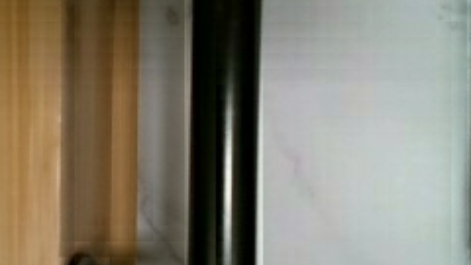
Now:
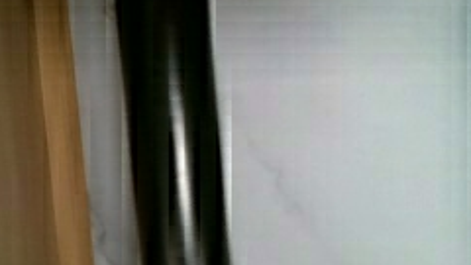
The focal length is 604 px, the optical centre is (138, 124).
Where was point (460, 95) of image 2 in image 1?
[451, 110]
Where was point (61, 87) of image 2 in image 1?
[127, 72]
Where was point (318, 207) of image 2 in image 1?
[327, 191]
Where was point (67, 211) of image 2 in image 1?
[121, 172]
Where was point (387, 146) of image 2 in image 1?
[388, 146]
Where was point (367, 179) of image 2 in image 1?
[369, 172]
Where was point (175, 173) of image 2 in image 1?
[224, 129]
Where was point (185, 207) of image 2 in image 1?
[229, 155]
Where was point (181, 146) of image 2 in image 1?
[231, 110]
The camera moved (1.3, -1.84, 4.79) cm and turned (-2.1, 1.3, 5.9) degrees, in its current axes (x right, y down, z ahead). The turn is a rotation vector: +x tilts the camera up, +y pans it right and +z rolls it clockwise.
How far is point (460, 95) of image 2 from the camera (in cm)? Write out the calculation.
Same point in image 1: (451, 110)
Lens distortion: small
Corrected for the turn = (451, 110) rotated by (2.1, -1.3, -5.9) degrees = (430, 57)
Parallax in y = 57 - 95 = -38 px
Pixels from centre = 57 - 124 = -67 px
Depth = (focal length * move down - pixels from centre * move ahead) / parallax = (604 * (-1.84) - (-67) * 4.79) / (-38) = (-1111.36 - (-320.93)) / (-38) = -790.43 / (-38) = 20.8 cm
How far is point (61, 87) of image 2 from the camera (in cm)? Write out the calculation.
Same point in image 1: (127, 72)
Lens distortion: small
Corrected for the turn = (127, 72) rotated by (2.1, -1.3, -5.9) degrees = (107, 52)
Parallax in x = 107 - 61 = 46 px
Pixels from centre = 107 - 138 = -31 px
Depth = (focal length * move right - pixels from centre * move ahead) / parallax = (604 * 1.3 - (-31) * 4.79) / 46 = (785.2 - (-148.49)) / 46 = 933.69 / 46 = 20.3 cm
